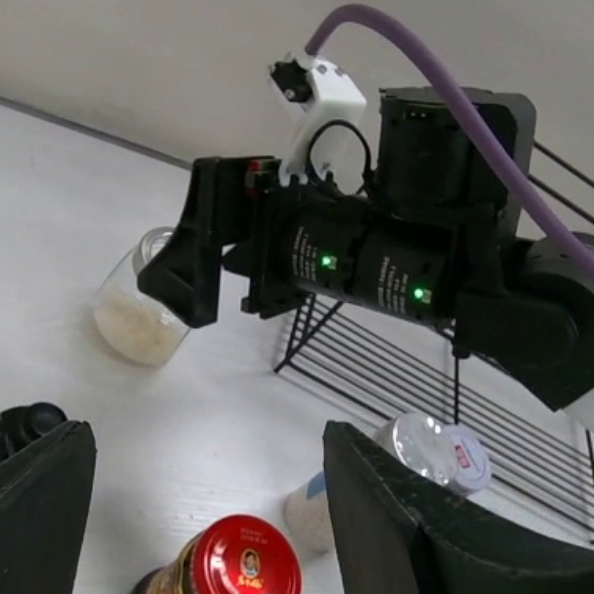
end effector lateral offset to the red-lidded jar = right 0.005 m
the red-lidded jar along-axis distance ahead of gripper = 0.029 m
